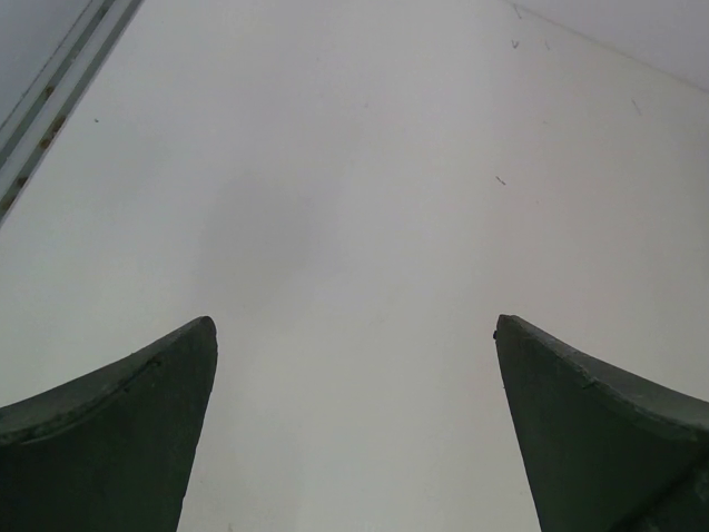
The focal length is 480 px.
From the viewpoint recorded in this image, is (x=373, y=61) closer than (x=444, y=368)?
No

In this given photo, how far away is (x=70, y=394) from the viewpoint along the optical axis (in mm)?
86

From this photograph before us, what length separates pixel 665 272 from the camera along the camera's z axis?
51.3 cm

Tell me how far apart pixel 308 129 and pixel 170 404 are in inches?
15.10

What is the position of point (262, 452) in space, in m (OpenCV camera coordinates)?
(-0.067, 0.136, 0.348)

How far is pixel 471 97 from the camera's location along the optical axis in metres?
0.53

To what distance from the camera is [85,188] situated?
15.12 inches

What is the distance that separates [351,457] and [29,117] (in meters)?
0.39

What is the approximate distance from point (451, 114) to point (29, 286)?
1.369 ft

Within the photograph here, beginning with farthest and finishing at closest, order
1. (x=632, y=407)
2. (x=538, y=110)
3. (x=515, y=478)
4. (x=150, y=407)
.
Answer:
(x=538, y=110), (x=515, y=478), (x=150, y=407), (x=632, y=407)

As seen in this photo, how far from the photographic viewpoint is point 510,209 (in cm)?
48.8

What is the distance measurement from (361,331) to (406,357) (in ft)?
0.15

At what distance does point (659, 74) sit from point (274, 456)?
688 millimetres

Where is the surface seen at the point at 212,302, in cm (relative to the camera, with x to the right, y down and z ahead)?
(-11.1, 2.8, 37.8)

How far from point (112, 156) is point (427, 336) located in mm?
304

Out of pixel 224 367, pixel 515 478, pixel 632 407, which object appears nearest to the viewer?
pixel 632 407

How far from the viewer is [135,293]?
14.38 inches

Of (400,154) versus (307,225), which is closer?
(307,225)

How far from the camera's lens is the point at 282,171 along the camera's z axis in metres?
0.43

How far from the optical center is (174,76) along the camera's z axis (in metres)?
0.44

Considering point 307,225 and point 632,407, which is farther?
point 307,225

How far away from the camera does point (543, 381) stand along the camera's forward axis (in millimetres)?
110

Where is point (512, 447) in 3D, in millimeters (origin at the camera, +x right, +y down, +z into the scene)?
(133, 153, 398)
